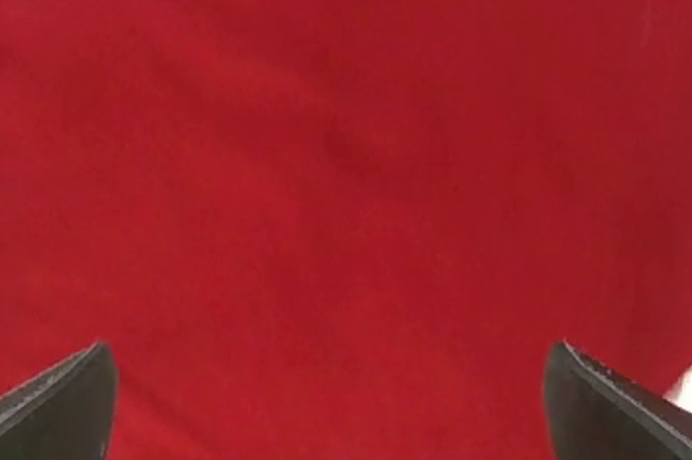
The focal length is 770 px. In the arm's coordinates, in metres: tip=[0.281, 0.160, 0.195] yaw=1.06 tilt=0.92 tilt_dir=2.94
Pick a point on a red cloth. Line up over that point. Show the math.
Red cloth: pixel (289, 95)
Going straight down, the gripper lands at: (484, 308)
Offset right in the image ≈ -0.080 m
Offset up in the image ≈ 0.089 m
Image right, in the arm's axes = (cos(yaw), sin(yaw)) = (cos(1.06), sin(1.06)) = (0.489, 0.872)
Image up, in the arm's axes = (-sin(yaw), cos(yaw)) = (-0.872, 0.489)
Move = offset right × image right + offset up × image up = -0.080 × (0.489, 0.872) + 0.089 × (-0.872, 0.489) = (-0.117, -0.026) m
Goal = tip + move = (0.281, 0.160) + (-0.117, -0.026) = (0.164, 0.134) m
Distance to move = √((-0.117)² + (-0.026)²) = 0.120 m
Already lined up (within 0.02 m)? 0.120 ≥ 0.02, so no
